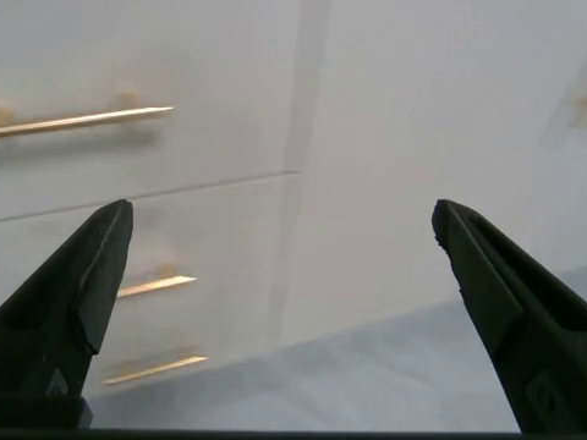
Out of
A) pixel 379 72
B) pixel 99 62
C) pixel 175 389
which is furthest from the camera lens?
pixel 175 389

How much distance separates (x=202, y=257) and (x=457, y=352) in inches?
27.23

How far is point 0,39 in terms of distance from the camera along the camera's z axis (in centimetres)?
26.8

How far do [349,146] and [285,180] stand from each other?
89 millimetres

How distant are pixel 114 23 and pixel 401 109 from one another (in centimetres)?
33.2

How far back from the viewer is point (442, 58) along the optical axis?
453 mm

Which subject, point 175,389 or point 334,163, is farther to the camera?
point 175,389

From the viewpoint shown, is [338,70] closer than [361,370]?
Yes

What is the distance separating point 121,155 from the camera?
0.381 metres

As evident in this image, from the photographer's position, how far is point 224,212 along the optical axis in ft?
1.611

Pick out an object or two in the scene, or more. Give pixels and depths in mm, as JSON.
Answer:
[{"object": "drawers", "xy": [50, 177], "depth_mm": 364}]

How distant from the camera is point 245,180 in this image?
0.471 m

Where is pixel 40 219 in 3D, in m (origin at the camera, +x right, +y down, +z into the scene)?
(-0.262, -0.001, 0.391)

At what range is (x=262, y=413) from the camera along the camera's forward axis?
81.0cm

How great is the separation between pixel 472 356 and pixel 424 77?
0.716 meters

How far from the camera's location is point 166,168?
0.414m

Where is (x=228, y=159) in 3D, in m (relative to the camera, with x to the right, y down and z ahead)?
(-0.074, -0.068, 0.440)

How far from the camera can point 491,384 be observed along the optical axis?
2.944ft
